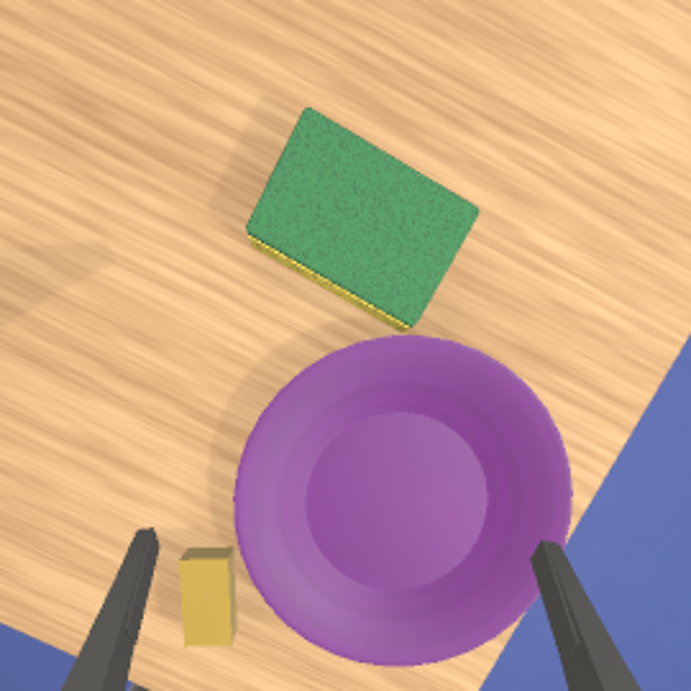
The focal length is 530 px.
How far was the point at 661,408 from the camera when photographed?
0.993 meters

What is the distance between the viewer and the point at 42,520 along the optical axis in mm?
273

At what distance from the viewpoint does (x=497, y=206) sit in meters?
0.313

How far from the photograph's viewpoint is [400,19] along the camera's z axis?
319mm

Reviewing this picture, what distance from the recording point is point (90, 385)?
28.4 cm

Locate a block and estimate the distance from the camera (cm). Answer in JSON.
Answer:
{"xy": [208, 597], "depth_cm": 25.3}

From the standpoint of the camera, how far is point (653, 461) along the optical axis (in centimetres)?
98.2

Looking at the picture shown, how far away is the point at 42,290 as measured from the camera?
0.288m

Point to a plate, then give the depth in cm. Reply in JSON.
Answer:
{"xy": [400, 500], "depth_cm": 28.8}

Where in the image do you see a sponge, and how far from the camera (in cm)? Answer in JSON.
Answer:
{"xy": [359, 221], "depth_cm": 27.7}
